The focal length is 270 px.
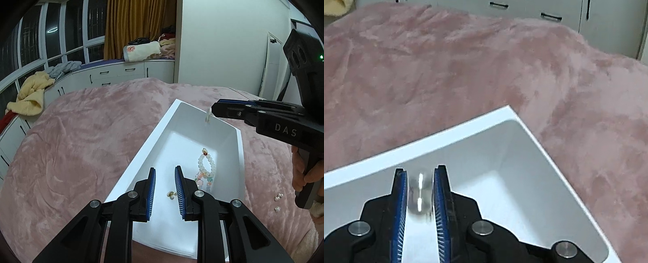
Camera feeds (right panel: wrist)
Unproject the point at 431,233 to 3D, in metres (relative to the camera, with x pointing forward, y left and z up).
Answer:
(0.276, 0.054, -0.111)

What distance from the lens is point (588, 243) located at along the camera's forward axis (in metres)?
0.210

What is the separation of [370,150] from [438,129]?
96 mm

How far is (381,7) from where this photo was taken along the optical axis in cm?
82.3

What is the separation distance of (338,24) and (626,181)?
91.8 cm

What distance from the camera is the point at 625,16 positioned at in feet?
3.984

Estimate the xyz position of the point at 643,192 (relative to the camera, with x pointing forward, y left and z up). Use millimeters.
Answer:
(342, -233, -90)

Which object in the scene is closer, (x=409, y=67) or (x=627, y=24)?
(x=409, y=67)

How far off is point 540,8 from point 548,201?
4.815ft

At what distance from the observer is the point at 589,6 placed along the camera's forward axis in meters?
1.301

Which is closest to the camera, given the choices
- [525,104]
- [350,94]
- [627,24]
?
[525,104]

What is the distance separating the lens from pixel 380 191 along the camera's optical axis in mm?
232

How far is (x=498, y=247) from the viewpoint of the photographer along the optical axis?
0.253 ft

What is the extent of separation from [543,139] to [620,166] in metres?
0.127

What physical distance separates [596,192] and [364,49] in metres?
0.608

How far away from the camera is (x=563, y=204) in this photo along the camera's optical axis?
231 millimetres

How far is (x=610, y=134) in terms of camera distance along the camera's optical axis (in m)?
0.405

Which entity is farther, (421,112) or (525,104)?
(525,104)

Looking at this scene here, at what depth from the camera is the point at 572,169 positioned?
13.99 inches

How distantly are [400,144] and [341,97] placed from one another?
9.36 inches

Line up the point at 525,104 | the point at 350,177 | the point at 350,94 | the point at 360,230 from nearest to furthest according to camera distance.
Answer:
the point at 360,230 < the point at 350,177 < the point at 525,104 < the point at 350,94

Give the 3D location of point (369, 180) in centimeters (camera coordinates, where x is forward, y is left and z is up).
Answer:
(20.9, 9.4, -4.2)

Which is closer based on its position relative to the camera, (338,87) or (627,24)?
(338,87)
